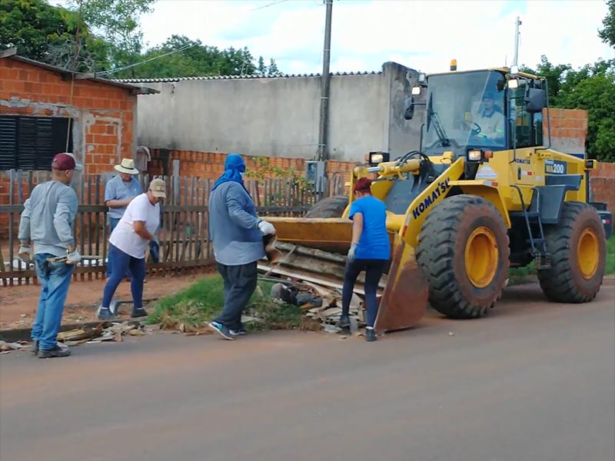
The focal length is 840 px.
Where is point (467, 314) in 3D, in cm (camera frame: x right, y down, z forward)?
(181, 95, 950)

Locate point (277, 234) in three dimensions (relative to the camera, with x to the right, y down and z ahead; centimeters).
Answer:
(-37, 5, 1014)

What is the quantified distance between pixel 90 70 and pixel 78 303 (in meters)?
17.9

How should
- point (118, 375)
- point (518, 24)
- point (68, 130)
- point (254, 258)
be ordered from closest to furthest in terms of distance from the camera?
point (118, 375) < point (254, 258) < point (68, 130) < point (518, 24)

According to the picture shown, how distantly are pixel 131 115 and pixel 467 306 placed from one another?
10070 mm

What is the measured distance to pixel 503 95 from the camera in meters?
10.7

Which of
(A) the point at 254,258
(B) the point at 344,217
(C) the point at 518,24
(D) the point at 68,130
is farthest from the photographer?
(C) the point at 518,24

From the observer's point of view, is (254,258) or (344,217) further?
(344,217)

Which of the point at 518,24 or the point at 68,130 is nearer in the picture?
the point at 68,130

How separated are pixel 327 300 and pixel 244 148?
42.4 ft

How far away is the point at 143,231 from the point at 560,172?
20.1 feet

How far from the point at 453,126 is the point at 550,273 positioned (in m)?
2.29

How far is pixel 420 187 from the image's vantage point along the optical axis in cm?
1056

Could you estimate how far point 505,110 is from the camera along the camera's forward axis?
1071cm

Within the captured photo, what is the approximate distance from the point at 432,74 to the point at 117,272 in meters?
4.90

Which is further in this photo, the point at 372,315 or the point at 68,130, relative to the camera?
the point at 68,130

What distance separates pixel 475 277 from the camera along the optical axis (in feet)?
32.0

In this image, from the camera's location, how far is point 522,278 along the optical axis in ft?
44.3

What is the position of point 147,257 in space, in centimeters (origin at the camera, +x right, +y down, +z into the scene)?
(-238, 39, 1252)

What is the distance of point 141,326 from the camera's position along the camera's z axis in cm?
889

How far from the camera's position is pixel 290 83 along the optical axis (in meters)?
20.9

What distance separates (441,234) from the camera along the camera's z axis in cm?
916

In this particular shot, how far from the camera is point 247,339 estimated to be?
8383mm
